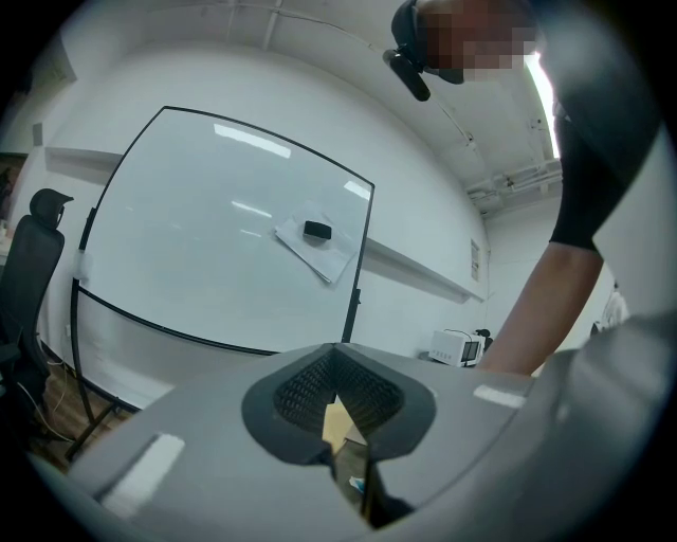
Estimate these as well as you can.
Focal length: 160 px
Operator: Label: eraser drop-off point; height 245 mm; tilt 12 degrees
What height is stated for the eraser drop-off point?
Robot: 245 mm.
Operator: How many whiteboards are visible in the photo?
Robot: There is one whiteboard visible.
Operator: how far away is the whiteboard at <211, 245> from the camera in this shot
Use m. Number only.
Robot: 0.471
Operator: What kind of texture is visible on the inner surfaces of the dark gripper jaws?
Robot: A grid-like, bumpy texture.
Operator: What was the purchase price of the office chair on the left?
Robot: The photo cannot show that.
